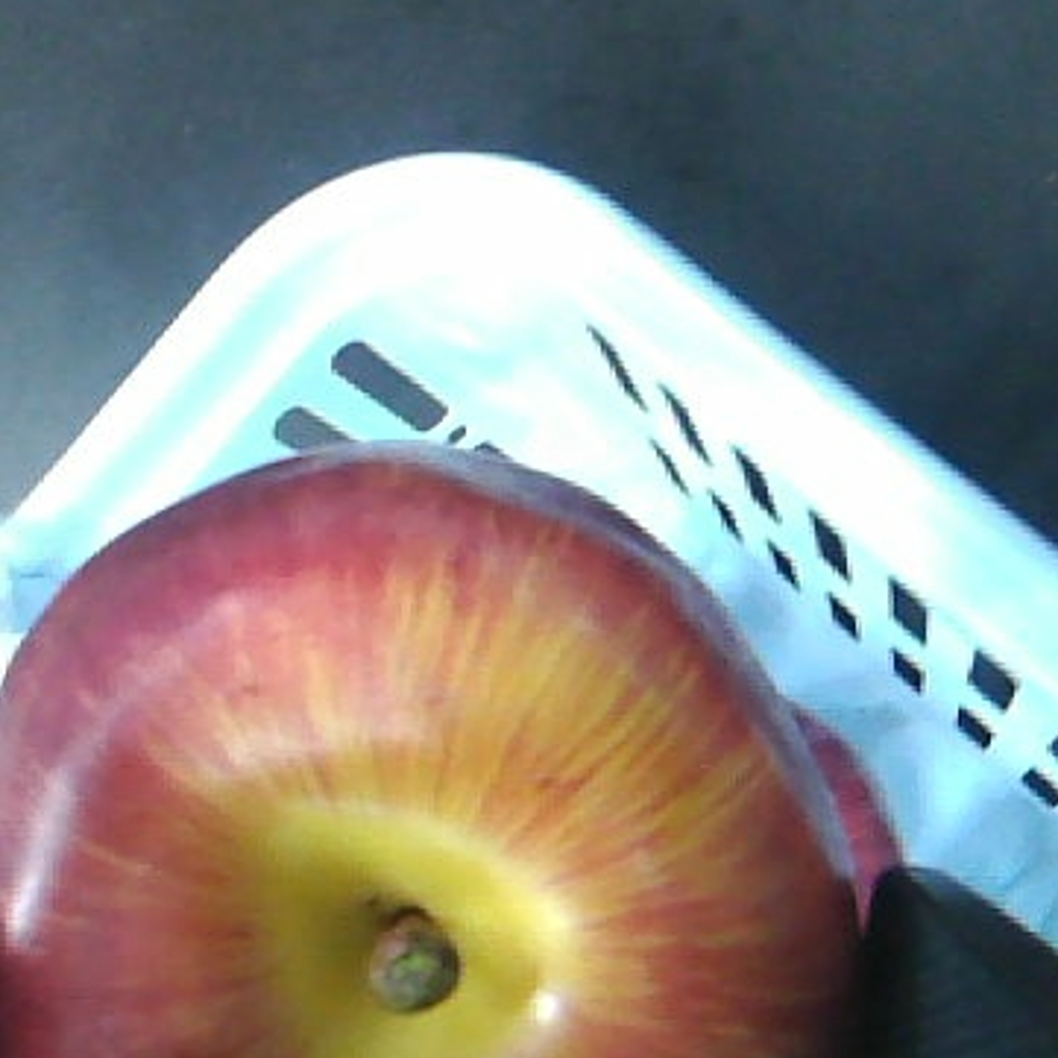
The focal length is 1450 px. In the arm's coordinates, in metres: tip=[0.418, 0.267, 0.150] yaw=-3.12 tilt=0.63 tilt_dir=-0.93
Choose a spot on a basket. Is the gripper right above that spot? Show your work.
Basket: pixel (461, 300)
Going straight down, the gripper lands at: (426, 965)
Offset right in the image ≈ -0.038 m (measured in the arm's xy plane; from this camera angle, the point appears right of the landing spot)
Offset up in the image ≈ 0.098 m
Image right, in the arm's axes = (cos(yaw), sin(yaw)) = (cos(-3.12), sin(-3.12)) = (-1.000, -0.022)
Image up, in the arm's axes = (-sin(yaw), cos(yaw)) = (0.022, -1.000)
Move = offset right * image right + offset up * image up = -0.038 * (-1.000, -0.022) + 0.098 * (0.022, -1.000) = (0.040, -0.097) m
Goal = tip + move = (0.418, 0.267) + (0.040, -0.097) = (0.458, 0.170) m
Distance to move = sqrt(0.040^2 + (-0.097)^2) = 0.105 m
Lined up (within 0.02 m)? 0.105 >= 0.02, so no
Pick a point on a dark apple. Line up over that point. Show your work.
Dark apple: pixel (402, 854)
Going straight down, the gripper lands at: (426, 965)
Offset right in the image ≈ 0.002 m
Offset up in the image ≈ 0.010 m
Image right, in the arm's axes = (cos(yaw), sin(yaw)) = (cos(-3.12), sin(-3.12)) = (-1.000, -0.022)
Image up, in the arm's axes = (-sin(yaw), cos(yaw)) = (0.022, -1.000)
Move = offset right * image right + offset up * image up = 0.002 * (-1.000, -0.022) + 0.010 * (0.022, -1.000) = (-0.002, -0.010) m
Goal = tip + move = (0.418, 0.267) + (-0.002, -0.010) = (0.416, 0.257) m
Distance to move = sqrt((-0.002)^2 + (-0.010)^2) = 0.010 m
Already lined up (within 0.02 m)? 0.010 < 0.02, so yes
